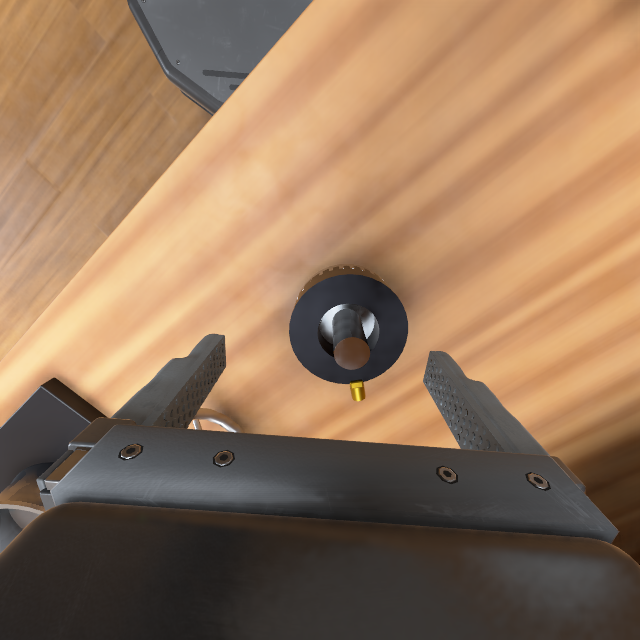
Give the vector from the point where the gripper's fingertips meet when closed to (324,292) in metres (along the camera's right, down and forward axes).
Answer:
(0.000, -0.043, 0.072)

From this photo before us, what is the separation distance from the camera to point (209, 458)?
6.5 centimetres

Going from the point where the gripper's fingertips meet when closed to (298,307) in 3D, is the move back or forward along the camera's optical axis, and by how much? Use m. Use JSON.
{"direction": "forward", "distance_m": 0.077}

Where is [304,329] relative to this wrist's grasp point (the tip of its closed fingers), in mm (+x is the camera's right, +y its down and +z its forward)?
(-17, -13, 83)

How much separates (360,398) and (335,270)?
0.412 ft

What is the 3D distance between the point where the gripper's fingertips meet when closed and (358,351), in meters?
0.053

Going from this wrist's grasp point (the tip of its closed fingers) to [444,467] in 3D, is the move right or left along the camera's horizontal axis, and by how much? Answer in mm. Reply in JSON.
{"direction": "right", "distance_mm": 25}

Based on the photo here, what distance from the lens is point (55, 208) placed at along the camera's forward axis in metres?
0.985

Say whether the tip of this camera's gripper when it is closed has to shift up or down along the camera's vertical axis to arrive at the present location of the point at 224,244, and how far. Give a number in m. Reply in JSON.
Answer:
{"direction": "up", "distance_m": 0.091}

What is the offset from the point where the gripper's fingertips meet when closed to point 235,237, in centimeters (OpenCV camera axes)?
(-8.1, -9.7, 10.5)

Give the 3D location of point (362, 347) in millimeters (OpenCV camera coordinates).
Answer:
(30, 20, 208)

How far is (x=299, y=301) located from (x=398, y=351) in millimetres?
95

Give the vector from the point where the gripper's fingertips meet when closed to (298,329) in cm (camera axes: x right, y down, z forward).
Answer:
(-2.2, -1.3, 8.3)

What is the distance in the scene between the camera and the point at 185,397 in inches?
4.44

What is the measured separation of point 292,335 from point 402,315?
0.093 m

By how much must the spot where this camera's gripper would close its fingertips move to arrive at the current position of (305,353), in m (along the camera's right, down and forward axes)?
(-0.016, 0.008, 0.091)

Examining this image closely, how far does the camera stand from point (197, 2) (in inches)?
23.33

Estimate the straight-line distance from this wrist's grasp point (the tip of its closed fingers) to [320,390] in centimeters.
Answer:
17.0

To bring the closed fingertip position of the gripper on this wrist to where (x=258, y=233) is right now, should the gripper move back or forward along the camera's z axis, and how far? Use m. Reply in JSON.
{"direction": "forward", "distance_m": 0.103}

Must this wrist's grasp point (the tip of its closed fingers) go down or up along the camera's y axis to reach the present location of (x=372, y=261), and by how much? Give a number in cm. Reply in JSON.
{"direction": "up", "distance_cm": 7.6}
